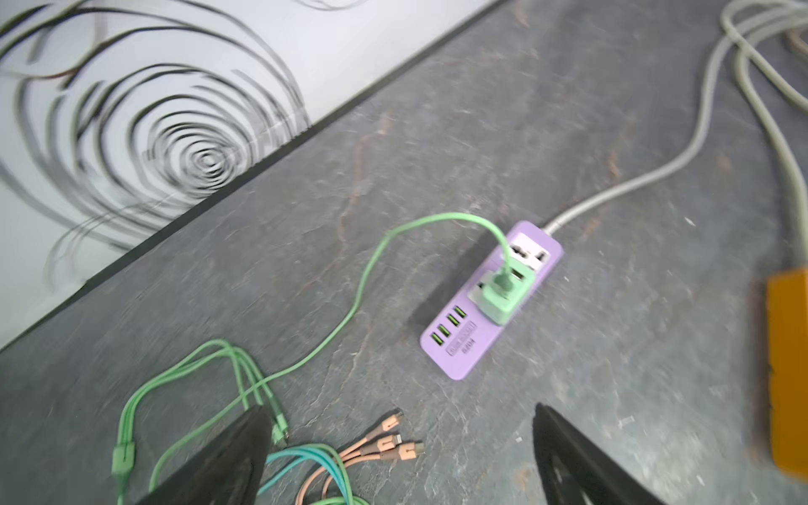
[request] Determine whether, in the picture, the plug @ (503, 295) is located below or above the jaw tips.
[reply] Above.
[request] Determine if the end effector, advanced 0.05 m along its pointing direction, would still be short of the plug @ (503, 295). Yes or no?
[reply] Yes.
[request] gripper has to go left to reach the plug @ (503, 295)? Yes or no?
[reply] No.
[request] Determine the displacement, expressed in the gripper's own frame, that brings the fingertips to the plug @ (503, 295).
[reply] 0.078 m to the right; 0.030 m down; 0.113 m forward.
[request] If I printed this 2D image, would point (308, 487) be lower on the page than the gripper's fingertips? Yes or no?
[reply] Yes.
